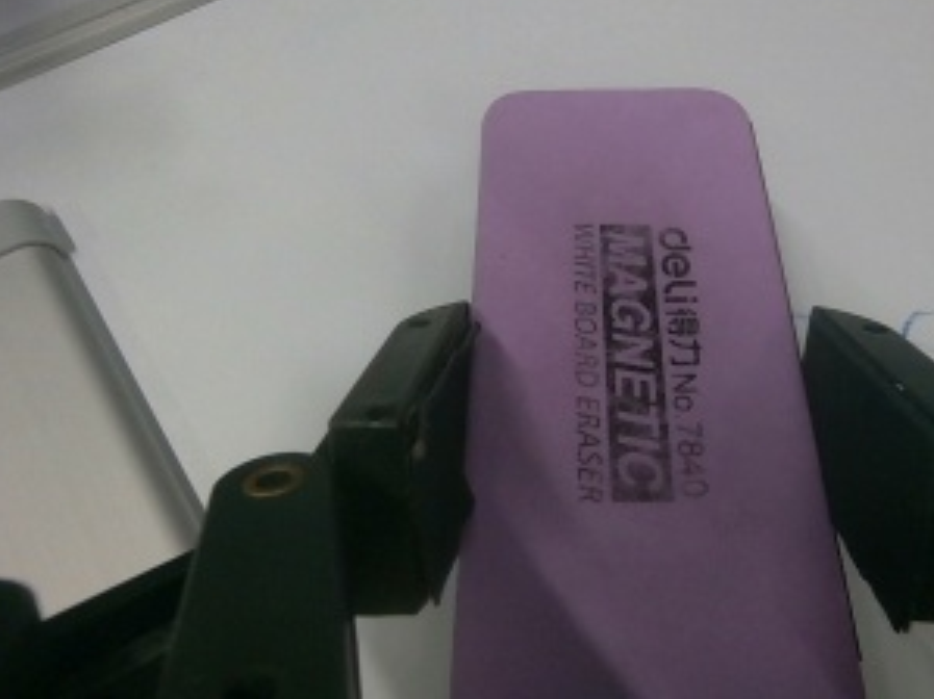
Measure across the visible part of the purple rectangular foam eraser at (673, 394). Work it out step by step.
True span ~ 4.1 cm
Endpoints: (473, 394), (801, 394)
Apparent span = 801 - 473 = 328 px
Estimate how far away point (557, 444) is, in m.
0.083
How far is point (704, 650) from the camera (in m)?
0.072
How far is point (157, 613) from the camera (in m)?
0.061
